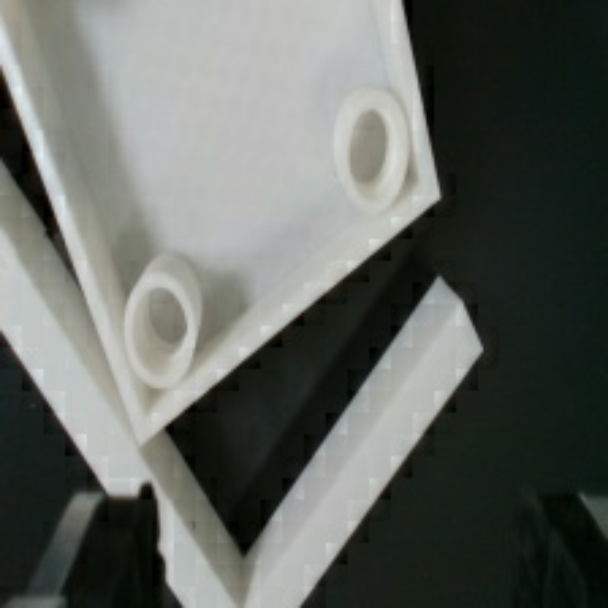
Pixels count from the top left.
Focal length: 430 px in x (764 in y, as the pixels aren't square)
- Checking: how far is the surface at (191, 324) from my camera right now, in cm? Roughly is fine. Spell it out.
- Twenty-one centimetres
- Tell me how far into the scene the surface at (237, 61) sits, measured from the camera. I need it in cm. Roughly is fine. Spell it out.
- Twenty-two centimetres
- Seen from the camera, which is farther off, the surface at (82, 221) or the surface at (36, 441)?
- The surface at (36, 441)
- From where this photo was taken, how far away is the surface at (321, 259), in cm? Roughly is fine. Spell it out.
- Twenty-two centimetres
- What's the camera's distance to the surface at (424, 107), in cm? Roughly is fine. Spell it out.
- Twenty-three centimetres
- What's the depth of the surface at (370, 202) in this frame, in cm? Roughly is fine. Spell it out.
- Twenty-one centimetres
